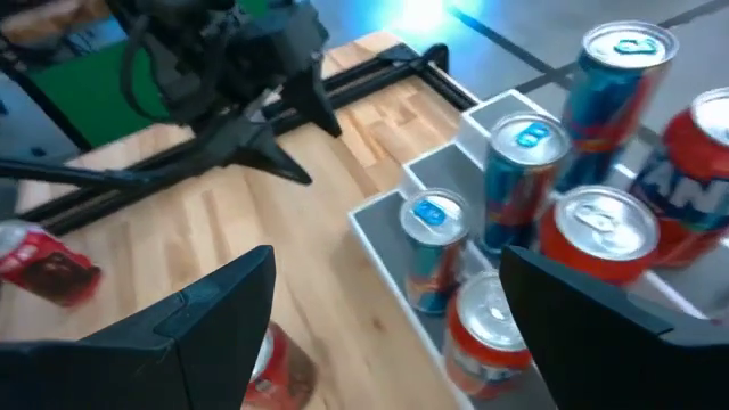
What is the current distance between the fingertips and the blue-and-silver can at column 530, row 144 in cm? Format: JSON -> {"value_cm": 18.8}
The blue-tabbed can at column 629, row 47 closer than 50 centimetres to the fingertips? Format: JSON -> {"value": true}
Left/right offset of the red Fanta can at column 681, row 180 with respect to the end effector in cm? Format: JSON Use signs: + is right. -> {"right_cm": 17.8}
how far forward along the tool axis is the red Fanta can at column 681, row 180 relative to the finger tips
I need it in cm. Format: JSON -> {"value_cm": 11.4}
